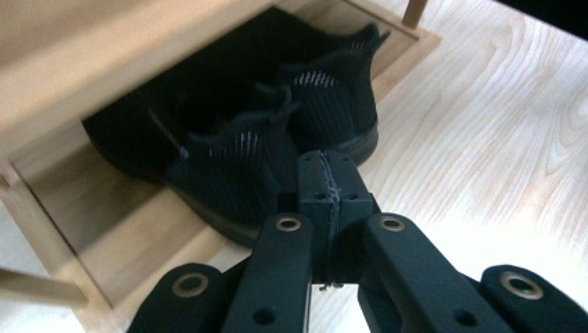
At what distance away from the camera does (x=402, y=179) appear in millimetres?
286

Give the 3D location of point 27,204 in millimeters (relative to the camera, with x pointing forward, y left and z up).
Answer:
(255, 228, -32)

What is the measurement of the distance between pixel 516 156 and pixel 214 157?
0.30 metres

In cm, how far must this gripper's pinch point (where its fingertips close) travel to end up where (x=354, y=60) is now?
10.3

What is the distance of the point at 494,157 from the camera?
0.989ft

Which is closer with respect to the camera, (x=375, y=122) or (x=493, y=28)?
(x=375, y=122)

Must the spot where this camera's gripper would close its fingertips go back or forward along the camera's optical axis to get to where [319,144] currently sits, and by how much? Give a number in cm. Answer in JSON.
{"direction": "forward", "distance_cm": 12.4}

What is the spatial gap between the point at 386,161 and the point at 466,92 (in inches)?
5.66

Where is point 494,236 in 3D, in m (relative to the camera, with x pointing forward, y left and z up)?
(0.261, -0.175, -0.061)

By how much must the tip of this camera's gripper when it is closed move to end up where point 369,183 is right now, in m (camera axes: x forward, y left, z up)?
(0.170, -0.061, -0.009)

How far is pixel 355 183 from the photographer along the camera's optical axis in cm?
8.6

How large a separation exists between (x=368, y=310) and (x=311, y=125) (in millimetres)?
166

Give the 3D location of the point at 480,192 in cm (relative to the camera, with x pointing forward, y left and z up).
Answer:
(28.2, -17.6, -2.4)

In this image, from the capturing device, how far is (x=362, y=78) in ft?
0.67

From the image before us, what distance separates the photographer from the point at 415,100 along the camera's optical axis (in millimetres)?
336

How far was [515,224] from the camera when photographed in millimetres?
268

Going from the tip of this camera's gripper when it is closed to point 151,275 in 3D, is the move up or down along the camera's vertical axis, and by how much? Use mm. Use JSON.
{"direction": "down", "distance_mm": 76}

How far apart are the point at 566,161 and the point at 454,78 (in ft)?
0.46

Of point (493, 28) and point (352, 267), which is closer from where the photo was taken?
point (352, 267)

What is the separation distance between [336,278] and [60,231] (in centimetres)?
26.5

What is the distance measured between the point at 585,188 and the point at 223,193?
0.34 metres

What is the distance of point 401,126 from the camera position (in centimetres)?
31.7

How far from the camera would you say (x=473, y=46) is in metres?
0.39

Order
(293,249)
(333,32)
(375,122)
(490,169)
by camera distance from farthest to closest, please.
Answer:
(333,32), (490,169), (375,122), (293,249)

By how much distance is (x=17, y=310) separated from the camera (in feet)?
0.73

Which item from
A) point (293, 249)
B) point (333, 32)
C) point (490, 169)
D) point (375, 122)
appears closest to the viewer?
point (293, 249)

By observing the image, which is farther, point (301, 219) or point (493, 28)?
point (493, 28)
